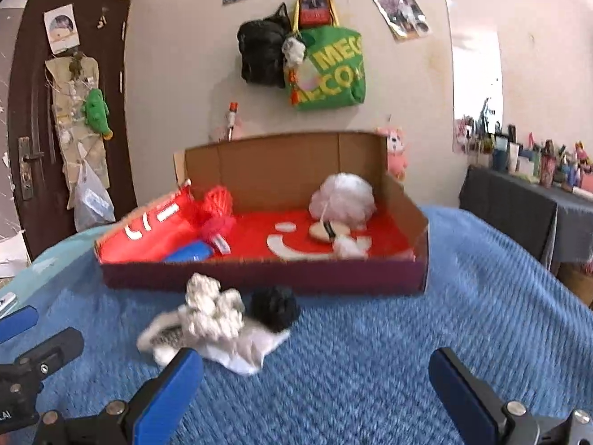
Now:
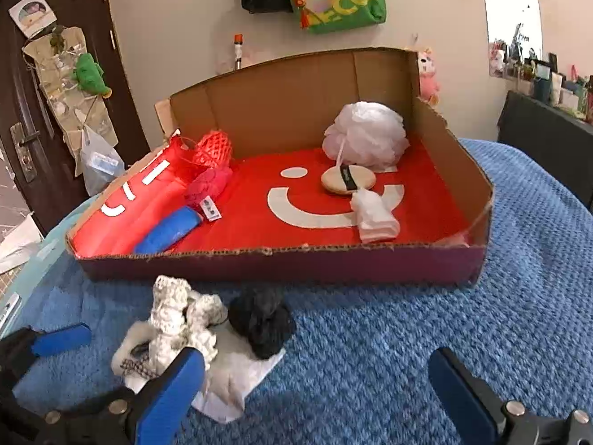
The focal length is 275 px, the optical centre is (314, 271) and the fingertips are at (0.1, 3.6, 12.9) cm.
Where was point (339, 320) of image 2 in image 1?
[328, 313]
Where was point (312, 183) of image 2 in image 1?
[301, 233]
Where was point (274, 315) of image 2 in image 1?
[287, 300]
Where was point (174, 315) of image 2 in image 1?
[208, 300]
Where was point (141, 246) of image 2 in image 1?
[168, 259]
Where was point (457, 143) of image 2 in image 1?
[410, 200]
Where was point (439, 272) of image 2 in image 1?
[396, 280]
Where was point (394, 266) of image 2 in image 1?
[366, 275]
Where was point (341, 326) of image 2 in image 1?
[330, 316]
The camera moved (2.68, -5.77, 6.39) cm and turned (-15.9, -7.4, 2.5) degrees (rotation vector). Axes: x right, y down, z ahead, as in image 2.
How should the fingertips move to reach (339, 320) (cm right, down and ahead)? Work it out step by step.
Same point in image 1: (328, 313)
Lens distortion: small
Without the rotation = (328, 313) rotated by (15.9, 7.4, -2.5) degrees = (364, 235)
Disparity in y = 235 - 320 = -85 px
Pixels from centre = 235 - 271 = -36 px
Depth = (focal length * move down - pixels from centre * move ahead) / disparity = (275 * (-5.77) - (-36) * 6.39) / (-85) = (-1586.75 - (-230.04)) / (-85) = -1356.71 / (-85) = 16.0 cm
Right of the camera = (x - centre x) * depth / focal length = (339 - 314) * 16.0 / 275 = 1.5 cm
Down from the camera = (y - centre y) * depth / focal length = (320 - 271) * 16.0 / 275 = 2.9 cm
Offset = (right, down, depth) - fingertips = (1.5, 2.9, 16.0) - (0.1, 3.6, 12.9) = (1.4, -0.7, 3.1) cm
Would the fingertips close on that exact spot? no
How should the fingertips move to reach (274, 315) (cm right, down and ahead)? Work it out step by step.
Same point in image 1: (287, 300)
Lens distortion: small
Without the rotation = (287, 300) rotated by (15.9, 7.4, -2.5) degrees = (322, 223)
Disparity in y = 223 - 315 = -92 px
Pixels from centre = 223 - 271 = -48 px
Depth = (focal length * move down - pixels from centre * move ahead) / disparity = (275 * (-5.77) - (-48) * 6.39) / (-92) = (-1586.75 - (-306.72)) / (-92) = -1280.03 / (-92) = 13.9 cm
Right of the camera = (x - centre x) * depth / focal length = (274 - 314) * 13.9 / 275 = -2.0 cm
Down from the camera = (y - centre y) * depth / focal length = (315 - 271) * 13.9 / 275 = 2.2 cm
Offset = (right, down, depth) - fingertips = (-2.0, 2.2, 13.9) - (0.1, 3.6, 12.9) = (-2.1, -1.4, 1.0) cm
Would the fingertips close on that exact spot? maybe
